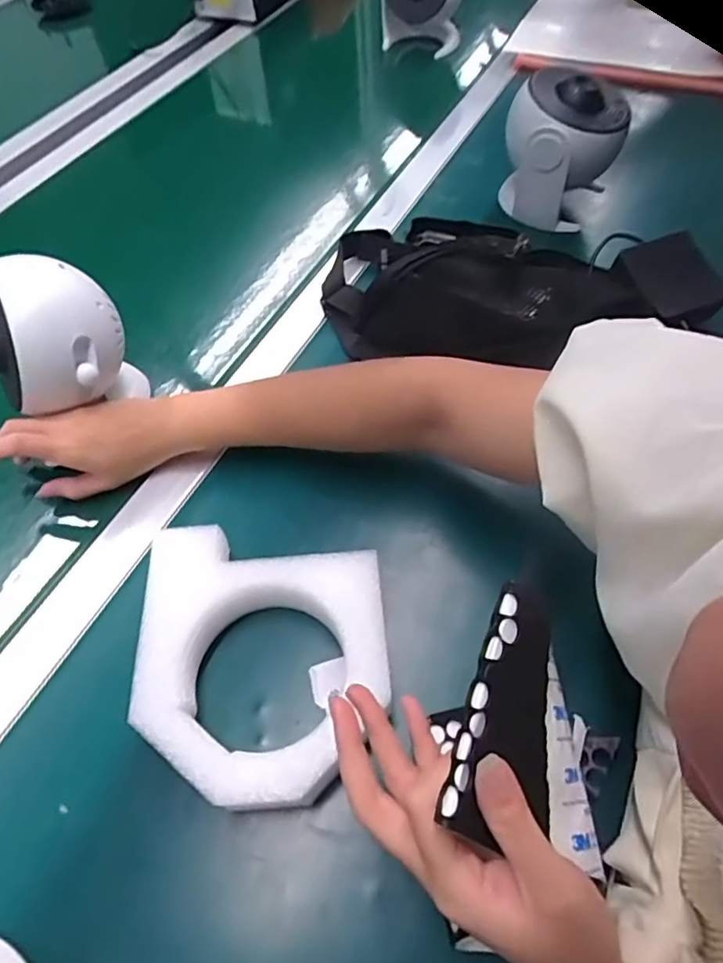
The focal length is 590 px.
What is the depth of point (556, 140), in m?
0.578
